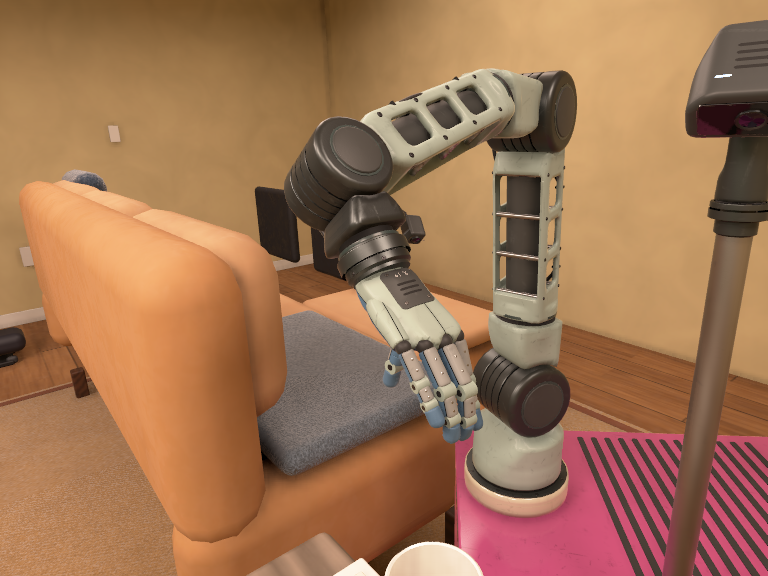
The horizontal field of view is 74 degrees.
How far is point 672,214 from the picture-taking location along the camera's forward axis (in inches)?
107.13

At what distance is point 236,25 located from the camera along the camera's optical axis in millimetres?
4250

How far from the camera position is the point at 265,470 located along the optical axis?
1.041 m

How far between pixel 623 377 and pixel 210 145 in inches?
141.11

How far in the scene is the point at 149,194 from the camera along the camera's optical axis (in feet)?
13.472

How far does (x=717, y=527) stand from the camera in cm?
85.5

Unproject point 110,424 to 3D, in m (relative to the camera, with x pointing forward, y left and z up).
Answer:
(2.364, 1.260, -0.629)

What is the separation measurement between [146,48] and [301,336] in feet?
11.172

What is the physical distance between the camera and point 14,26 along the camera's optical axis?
3.376 meters

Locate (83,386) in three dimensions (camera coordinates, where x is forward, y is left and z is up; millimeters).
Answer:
(2616, 1532, -502)

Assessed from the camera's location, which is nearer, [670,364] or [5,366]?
[670,364]

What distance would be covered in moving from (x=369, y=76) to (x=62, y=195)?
3.226 m

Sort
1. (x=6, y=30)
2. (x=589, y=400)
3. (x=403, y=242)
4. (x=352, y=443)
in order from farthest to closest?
(x=6, y=30) → (x=589, y=400) → (x=352, y=443) → (x=403, y=242)

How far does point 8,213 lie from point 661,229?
165.04 inches

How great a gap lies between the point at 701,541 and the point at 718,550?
25 millimetres

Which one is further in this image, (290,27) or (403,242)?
(290,27)

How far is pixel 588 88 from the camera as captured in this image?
2.933m

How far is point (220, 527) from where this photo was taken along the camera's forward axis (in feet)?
2.986

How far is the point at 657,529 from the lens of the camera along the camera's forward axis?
2.796 feet

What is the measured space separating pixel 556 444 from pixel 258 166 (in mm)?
4230

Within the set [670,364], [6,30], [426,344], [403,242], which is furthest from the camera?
[6,30]

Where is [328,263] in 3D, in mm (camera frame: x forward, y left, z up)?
(2857, 309, 136)

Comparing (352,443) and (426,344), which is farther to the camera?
(352,443)
